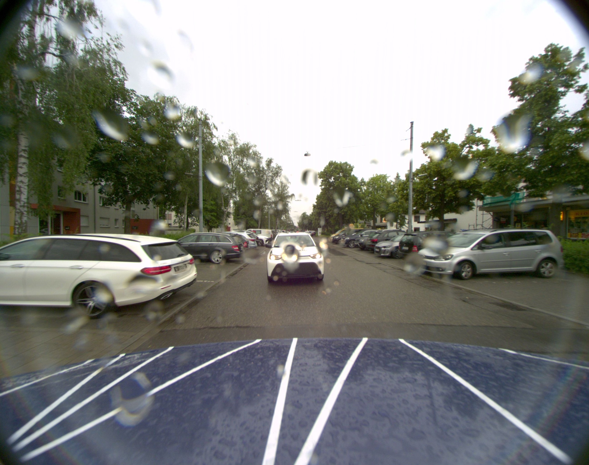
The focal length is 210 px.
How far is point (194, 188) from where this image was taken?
801 inches

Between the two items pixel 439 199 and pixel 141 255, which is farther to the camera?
pixel 439 199

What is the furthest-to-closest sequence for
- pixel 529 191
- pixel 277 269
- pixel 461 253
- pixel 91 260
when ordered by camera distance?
pixel 529 191, pixel 461 253, pixel 277 269, pixel 91 260

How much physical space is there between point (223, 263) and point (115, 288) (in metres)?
6.23

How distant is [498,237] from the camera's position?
6816mm

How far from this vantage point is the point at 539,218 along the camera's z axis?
18.9 meters

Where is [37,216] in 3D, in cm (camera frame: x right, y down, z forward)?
(-1246, -88, 998)

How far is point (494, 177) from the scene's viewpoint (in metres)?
12.2

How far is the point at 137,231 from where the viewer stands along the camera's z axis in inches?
1291

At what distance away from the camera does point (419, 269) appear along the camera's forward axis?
770cm

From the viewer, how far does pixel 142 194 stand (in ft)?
70.0

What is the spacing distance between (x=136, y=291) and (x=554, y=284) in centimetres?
1133

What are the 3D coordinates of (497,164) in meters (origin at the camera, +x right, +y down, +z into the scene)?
(11.45, -3.99, 11.75)

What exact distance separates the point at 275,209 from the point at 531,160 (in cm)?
3308

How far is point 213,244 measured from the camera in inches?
385

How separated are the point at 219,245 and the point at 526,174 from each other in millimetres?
16671

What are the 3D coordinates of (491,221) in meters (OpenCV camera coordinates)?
(23.99, -1.59, 25.32)

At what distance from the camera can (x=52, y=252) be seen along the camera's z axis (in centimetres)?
382

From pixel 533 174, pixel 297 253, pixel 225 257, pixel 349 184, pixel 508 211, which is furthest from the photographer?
pixel 349 184

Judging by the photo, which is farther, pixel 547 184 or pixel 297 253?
pixel 547 184

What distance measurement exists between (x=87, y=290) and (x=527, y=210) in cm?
2843

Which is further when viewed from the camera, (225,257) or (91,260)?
(225,257)

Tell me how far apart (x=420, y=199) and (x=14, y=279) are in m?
22.8
